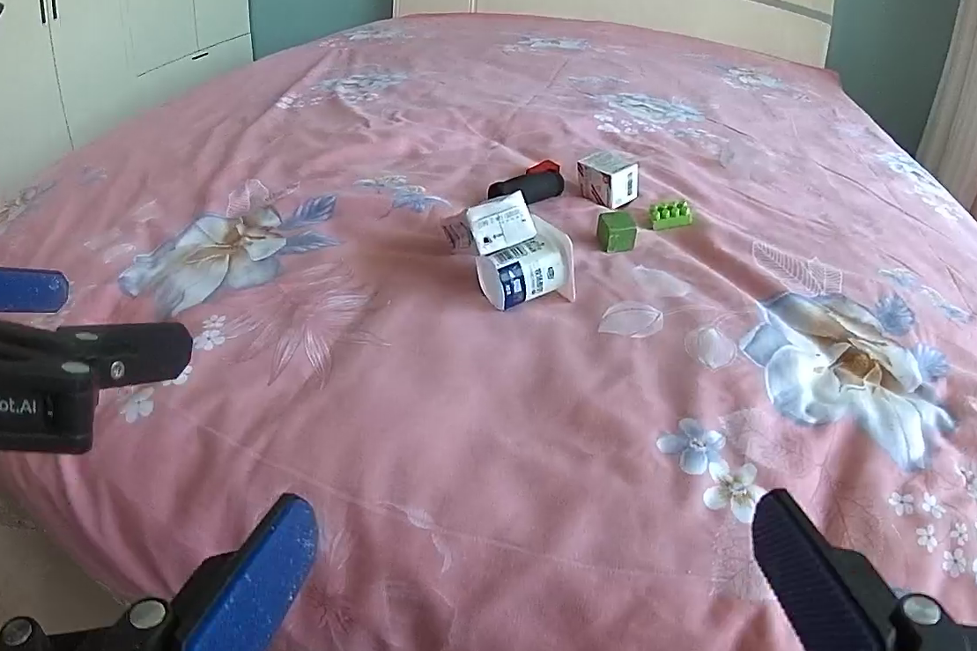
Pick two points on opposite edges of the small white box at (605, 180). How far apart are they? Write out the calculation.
Physical size ≈ 7.0 cm
Edge pixels: (578, 180), (639, 180)
Size in pixels = 639 - 578 = 61 px
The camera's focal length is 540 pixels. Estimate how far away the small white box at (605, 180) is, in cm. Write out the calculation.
Distance = focal length * physical size / size in pixels = 540 * 7.0 / 61 = 62.0 cm
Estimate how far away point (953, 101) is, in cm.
143.3
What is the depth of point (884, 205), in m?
0.71
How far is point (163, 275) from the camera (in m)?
0.45
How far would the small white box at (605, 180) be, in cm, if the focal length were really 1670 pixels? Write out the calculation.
Distance = focal length * physical size / size in pixels = 1670 * 7.0 / 61 = 191.6 cm
